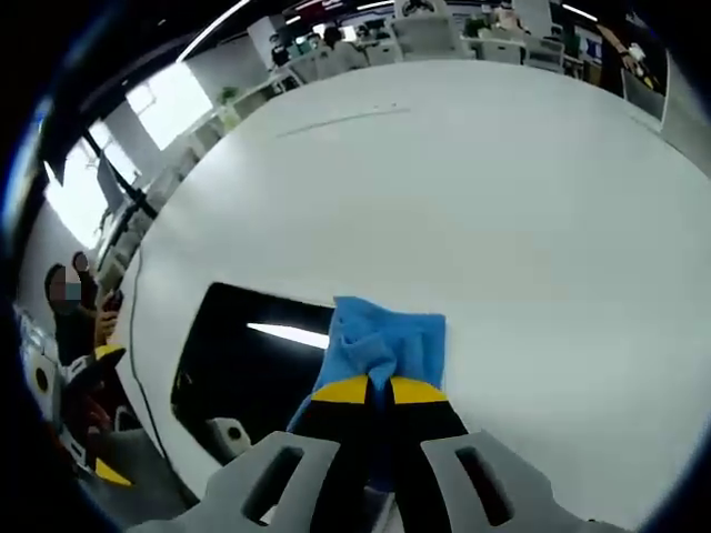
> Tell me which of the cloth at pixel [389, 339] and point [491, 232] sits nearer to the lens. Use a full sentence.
Between the cloth at pixel [389, 339] and point [491, 232], the one closer to the camera is the cloth at pixel [389, 339].
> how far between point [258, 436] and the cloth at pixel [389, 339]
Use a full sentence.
Measured in 3D, the distance from point [258, 436] to the cloth at pixel [389, 339] is 12.6 cm.
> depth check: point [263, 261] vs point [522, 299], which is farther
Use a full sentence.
Of point [263, 261] and point [522, 299], the more distant from the viewpoint is point [263, 261].
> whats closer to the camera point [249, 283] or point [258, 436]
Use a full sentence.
From the camera's viewpoint, the closer of point [249, 283] and point [258, 436] is point [258, 436].
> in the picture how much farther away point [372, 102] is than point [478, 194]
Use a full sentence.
The extra depth of point [372, 102] over point [478, 194] is 19.2 cm.
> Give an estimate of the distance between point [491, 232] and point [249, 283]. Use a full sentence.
Measured point to point, point [491, 232] and point [249, 283] are 22.3 cm apart.
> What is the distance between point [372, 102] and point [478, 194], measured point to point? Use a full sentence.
As the crow flies, point [372, 102] to point [478, 194] is 34.3 cm.
